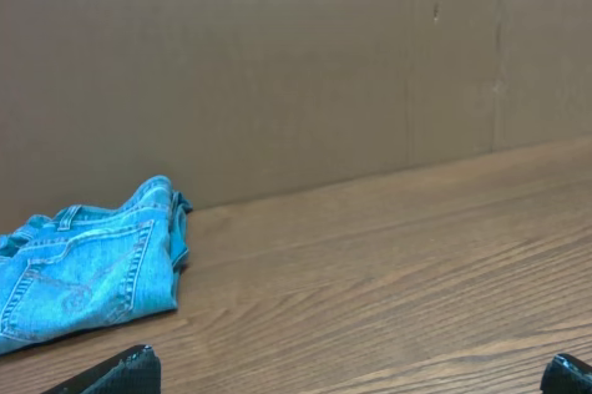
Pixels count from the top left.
### Estimate how far the back pocket sits to the left or right of the gripper tips. Use m.
0.272 to the left

